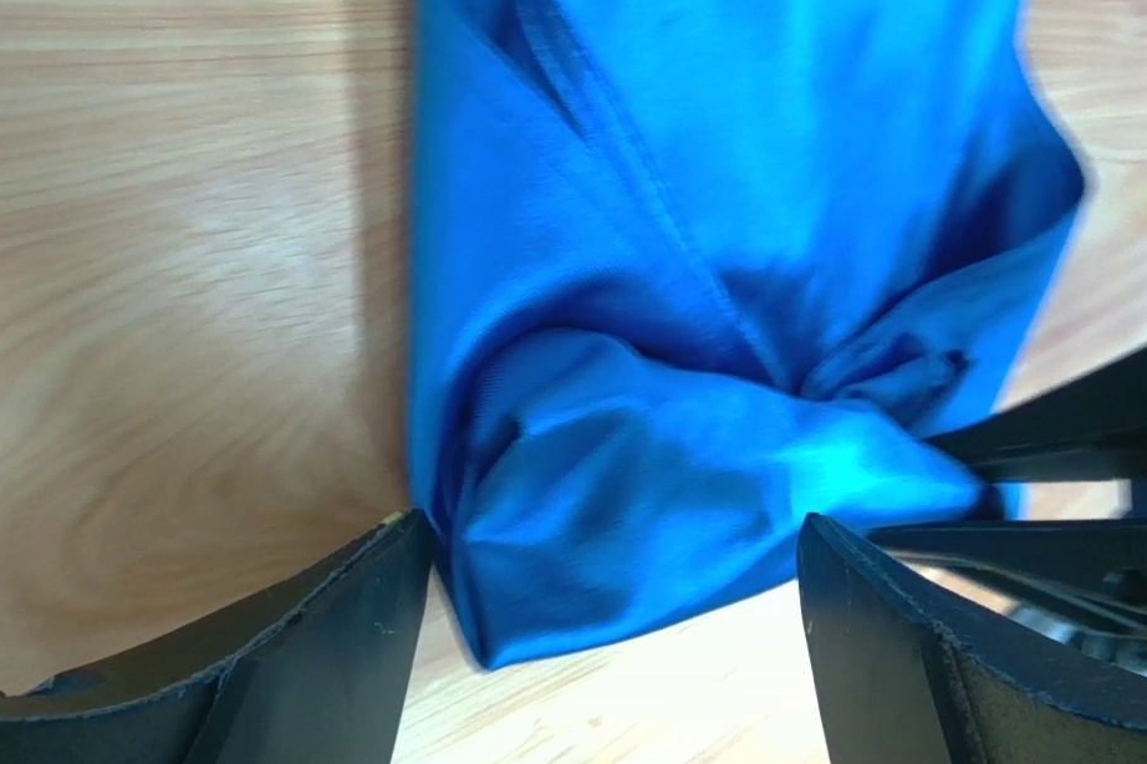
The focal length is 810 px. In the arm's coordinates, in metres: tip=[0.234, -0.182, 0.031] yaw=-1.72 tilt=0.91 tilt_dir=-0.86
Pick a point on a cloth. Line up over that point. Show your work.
Cloth: at (749, 178)
Spot straight below the gripper: (586, 525)
Gap right in the image ~ 0.063 m
Gap up in the image ~ 0.068 m
Image right, in the arm's axes = (cos(yaw), sin(yaw)) = (cos(-1.72), sin(-1.72)) = (-0.149, -0.989)
Image up, in the arm's axes = (-sin(yaw), cos(yaw)) = (0.989, -0.149)
Move = gap right * image right + gap up * image up = 0.063 * (-0.149, -0.989) + 0.068 * (0.989, -0.149) = (0.058, -0.072) m
Target = tip + move = (0.234, -0.182) + (0.058, -0.072) = (0.292, -0.254) m
Distance to move = sqrt(0.058**2 + (-0.072)**2) = 0.092 m
Lined up before the move (within 0.02 m)? 0.092 >= 0.02, so no
